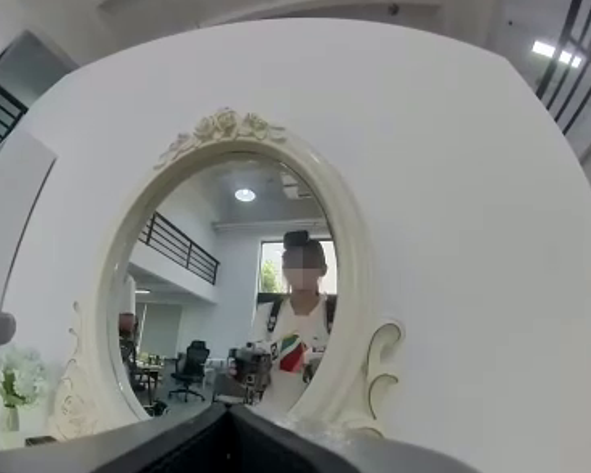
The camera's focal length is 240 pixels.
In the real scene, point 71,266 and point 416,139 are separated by 851 millimetres, point to point.
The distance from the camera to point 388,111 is 506 millimetres.
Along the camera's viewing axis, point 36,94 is 2491 millimetres out.
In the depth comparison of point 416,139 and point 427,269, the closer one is point 427,269.
